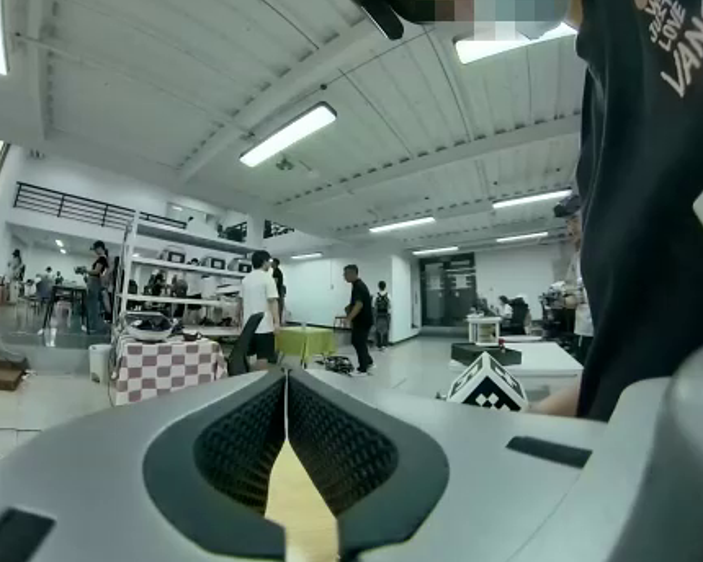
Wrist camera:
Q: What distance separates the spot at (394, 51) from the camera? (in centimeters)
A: 151.5cm
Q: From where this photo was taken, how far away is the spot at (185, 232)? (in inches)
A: 98.4in
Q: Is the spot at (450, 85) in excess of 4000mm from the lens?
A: No
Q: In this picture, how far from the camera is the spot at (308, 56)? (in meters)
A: 1.477m
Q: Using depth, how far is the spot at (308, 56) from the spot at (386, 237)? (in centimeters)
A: 426.9cm
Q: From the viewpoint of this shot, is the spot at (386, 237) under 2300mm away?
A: No
